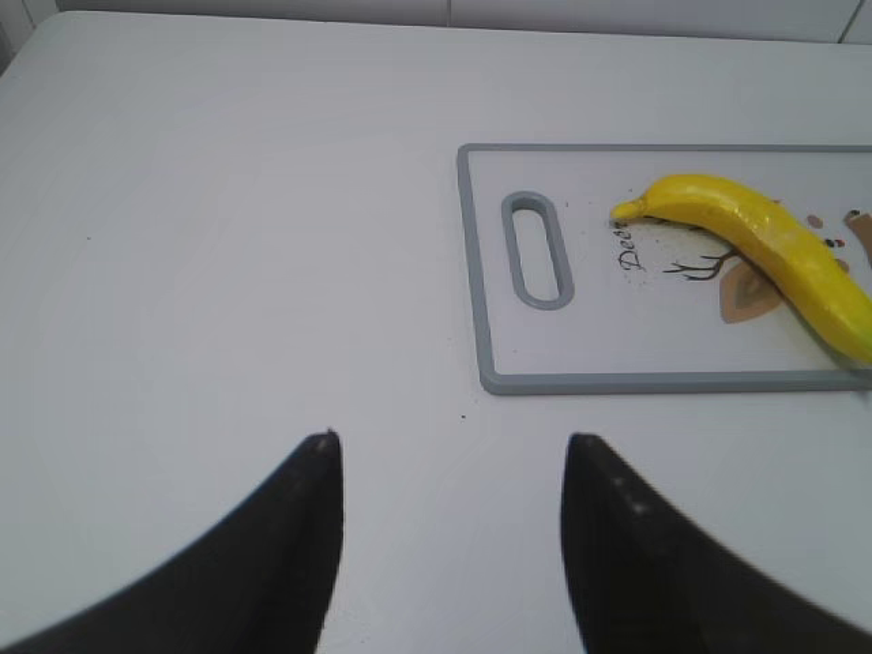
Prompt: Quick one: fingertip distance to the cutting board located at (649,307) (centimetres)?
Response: 34.3 centimetres

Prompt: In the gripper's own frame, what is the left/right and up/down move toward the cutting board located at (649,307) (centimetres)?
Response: 13.2 centimetres right / 7.9 centimetres down

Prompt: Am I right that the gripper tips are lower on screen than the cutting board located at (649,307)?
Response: yes

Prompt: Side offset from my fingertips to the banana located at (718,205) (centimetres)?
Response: 18.5 centimetres right

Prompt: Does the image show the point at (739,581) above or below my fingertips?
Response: below

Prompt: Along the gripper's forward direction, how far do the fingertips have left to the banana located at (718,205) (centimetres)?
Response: 35.2 centimetres

